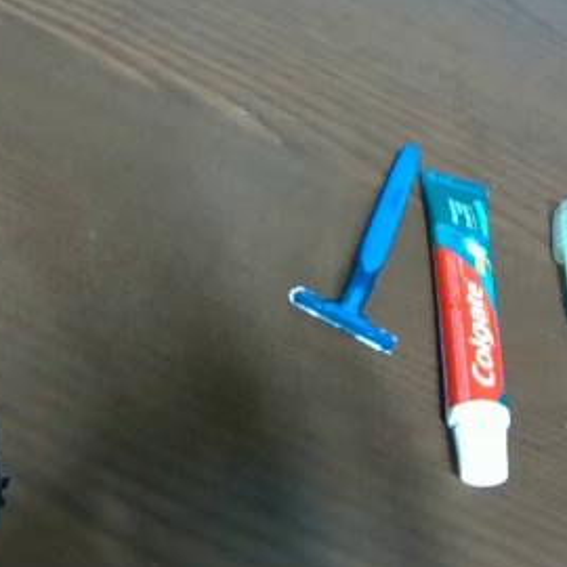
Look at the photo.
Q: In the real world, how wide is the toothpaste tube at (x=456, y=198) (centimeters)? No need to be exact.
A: Best guess: 2 cm.
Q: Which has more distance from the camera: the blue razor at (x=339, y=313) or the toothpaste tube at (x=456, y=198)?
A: That's the toothpaste tube.
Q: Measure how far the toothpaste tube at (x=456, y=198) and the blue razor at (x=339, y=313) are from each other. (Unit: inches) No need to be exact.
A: Close to 4 in.
